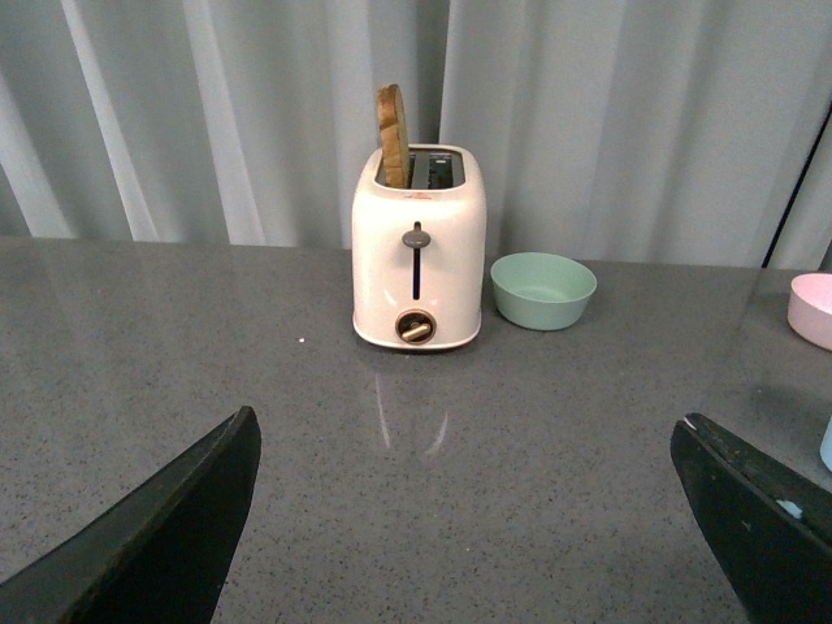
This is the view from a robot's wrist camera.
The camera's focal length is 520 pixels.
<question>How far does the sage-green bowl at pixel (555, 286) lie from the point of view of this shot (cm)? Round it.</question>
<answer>Looks like 64 centimetres.</answer>
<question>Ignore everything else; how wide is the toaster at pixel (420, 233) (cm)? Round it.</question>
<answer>12 centimetres wide.</answer>
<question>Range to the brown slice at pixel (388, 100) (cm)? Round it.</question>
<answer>I'd say 49 centimetres.</answer>
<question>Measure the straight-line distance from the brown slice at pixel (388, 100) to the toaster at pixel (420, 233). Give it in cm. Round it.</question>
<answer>Roughly 14 centimetres.</answer>
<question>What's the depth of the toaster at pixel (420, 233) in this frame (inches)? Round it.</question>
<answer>Roughly 17 inches.</answer>
